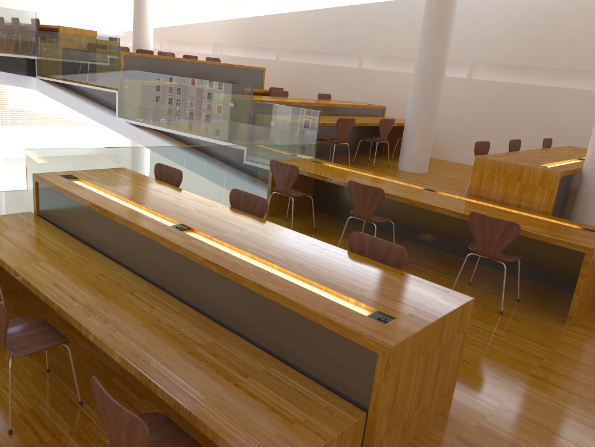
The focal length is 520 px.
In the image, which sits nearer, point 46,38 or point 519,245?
point 519,245

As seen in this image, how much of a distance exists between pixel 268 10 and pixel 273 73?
54.3 inches

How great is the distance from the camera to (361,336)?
200 centimetres

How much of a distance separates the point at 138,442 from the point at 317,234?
359 centimetres

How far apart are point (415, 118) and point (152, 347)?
566cm

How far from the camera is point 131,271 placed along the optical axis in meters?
3.14

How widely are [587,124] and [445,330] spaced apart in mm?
6477

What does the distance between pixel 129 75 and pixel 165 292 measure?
6.04 meters

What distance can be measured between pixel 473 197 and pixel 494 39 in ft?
14.5

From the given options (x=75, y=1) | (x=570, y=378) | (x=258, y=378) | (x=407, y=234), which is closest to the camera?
(x=258, y=378)

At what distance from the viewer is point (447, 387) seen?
2524 mm

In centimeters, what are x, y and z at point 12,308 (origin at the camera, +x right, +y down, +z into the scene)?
(-208, 62, 375)

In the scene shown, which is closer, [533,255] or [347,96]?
[533,255]

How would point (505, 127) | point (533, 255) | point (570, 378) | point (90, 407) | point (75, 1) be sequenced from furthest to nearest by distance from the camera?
point (75, 1) > point (505, 127) > point (533, 255) > point (570, 378) > point (90, 407)

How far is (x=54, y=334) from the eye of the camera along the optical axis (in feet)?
9.12

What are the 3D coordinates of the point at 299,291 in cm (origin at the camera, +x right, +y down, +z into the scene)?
(1, 31, 232)

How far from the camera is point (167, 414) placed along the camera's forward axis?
2.81 meters

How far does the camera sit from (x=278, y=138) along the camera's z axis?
21.0 ft

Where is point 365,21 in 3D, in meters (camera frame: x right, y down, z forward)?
(1.26, -3.76, 9.59)

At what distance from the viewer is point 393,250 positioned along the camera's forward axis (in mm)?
2865

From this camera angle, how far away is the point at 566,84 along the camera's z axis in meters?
7.70

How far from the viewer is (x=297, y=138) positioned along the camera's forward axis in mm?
6217

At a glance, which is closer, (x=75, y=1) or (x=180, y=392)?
(x=180, y=392)
